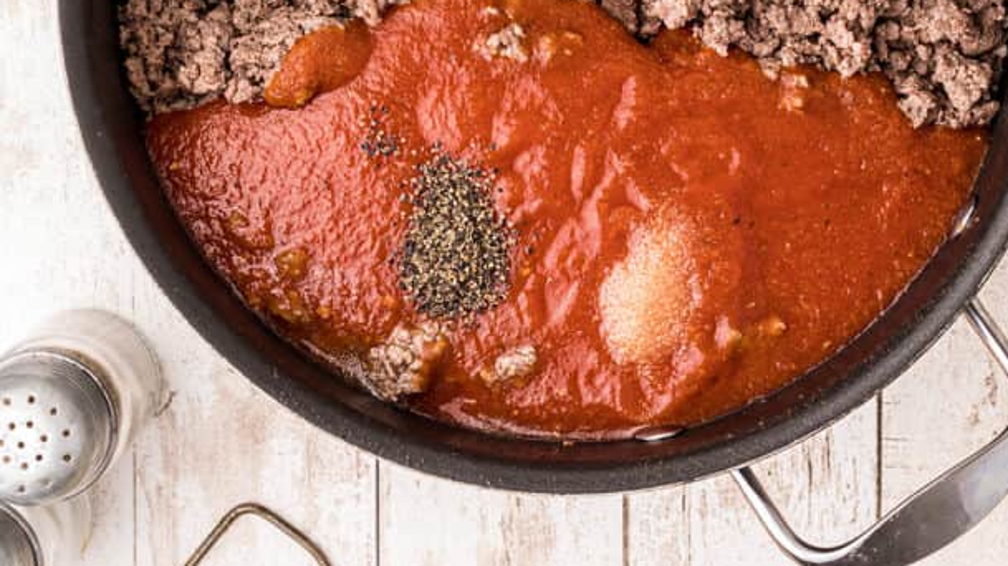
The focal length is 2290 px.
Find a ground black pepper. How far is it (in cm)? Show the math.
Location: (454, 244)
Edge pixels: (451, 156), (457, 320)
Size in pixels = sqrt((457 - 451)**2 + (320 - 156)**2) = 164 px
Real size ~ 4.8 cm
Distance from the camera = focal length * real size / size in pixels = 2290 * 4.8 / 164 = 67.0 cm
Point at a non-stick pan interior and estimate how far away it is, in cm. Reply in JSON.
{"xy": [513, 454], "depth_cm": 68.4}
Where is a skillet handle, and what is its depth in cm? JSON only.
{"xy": [934, 497], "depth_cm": 69.6}
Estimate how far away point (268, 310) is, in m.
0.700
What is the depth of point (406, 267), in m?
0.681
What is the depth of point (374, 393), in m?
0.695
